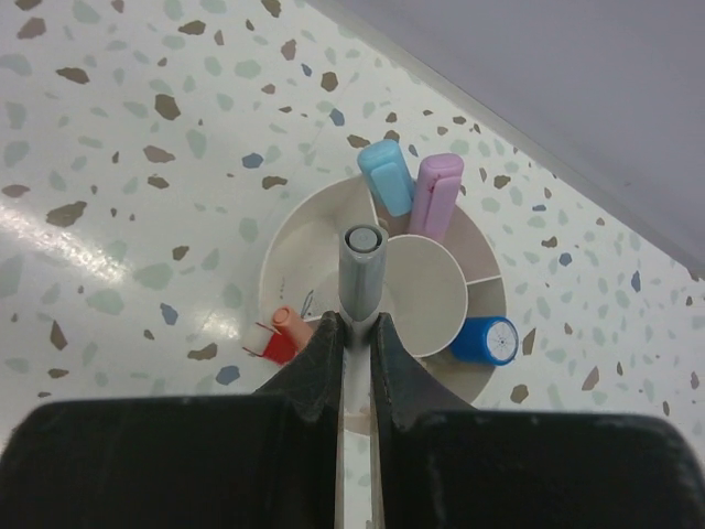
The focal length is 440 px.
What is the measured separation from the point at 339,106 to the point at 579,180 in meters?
0.254

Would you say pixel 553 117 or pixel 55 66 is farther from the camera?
pixel 553 117

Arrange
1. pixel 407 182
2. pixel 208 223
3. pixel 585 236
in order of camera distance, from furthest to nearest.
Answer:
pixel 585 236, pixel 208 223, pixel 407 182

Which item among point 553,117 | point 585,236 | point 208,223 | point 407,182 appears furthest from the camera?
point 585,236

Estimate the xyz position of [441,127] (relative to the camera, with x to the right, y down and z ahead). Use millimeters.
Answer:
(72, -129, 389)

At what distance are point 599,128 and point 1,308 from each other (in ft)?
1.551

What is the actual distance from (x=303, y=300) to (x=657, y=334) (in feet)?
1.189

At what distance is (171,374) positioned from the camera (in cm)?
28.3

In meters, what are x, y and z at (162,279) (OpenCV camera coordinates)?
(-0.135, 0.006, 0.292)

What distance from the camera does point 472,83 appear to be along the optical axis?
1.319 ft

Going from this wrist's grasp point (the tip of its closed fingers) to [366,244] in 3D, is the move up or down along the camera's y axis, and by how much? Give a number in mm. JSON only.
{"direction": "up", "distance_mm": 25}

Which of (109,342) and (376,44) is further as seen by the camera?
(376,44)

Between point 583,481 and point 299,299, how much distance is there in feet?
0.901

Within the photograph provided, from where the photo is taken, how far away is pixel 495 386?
359mm

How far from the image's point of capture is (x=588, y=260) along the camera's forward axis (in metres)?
0.418

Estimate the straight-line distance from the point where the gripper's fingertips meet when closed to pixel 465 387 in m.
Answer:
0.134

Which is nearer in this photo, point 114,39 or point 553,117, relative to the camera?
point 114,39

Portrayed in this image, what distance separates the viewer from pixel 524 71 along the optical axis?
36.4 centimetres

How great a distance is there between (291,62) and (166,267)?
193 mm

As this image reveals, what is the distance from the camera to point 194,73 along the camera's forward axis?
0.325 metres

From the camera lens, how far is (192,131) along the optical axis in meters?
0.317

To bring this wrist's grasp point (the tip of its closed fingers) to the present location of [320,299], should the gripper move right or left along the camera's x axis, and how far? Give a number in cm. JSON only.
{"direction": "left", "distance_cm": 2.8}

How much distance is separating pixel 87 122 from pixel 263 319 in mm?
206

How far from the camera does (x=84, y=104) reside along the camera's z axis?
0.296m

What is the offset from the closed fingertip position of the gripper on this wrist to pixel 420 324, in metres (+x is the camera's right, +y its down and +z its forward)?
(0.035, 0.013, 0.099)

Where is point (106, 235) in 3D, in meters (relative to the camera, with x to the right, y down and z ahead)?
(-0.170, -0.024, 0.286)

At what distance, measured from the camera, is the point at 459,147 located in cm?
39.2
